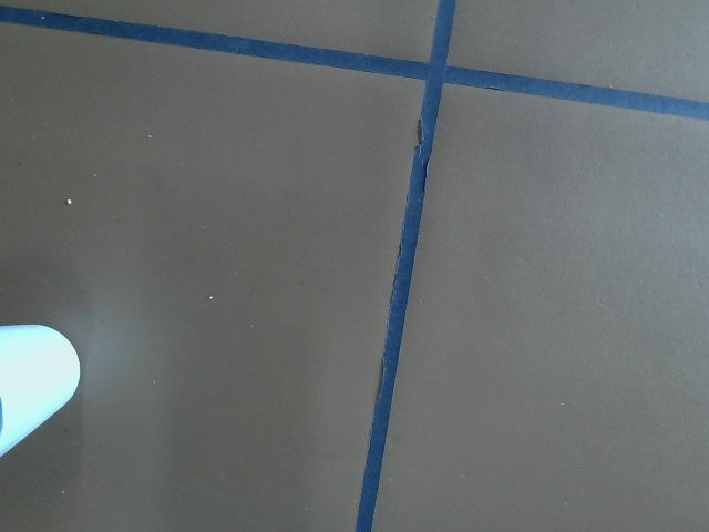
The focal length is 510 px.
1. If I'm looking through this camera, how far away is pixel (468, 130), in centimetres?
The depth is 31.0cm.
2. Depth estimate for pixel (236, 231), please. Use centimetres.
It's about 31.8cm away.
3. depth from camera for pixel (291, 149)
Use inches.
Roughly 12.4in from the viewpoint.
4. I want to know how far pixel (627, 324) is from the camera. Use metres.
Approximately 0.314m.
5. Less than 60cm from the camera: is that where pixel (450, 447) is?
Yes.
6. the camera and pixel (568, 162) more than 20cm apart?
Yes.
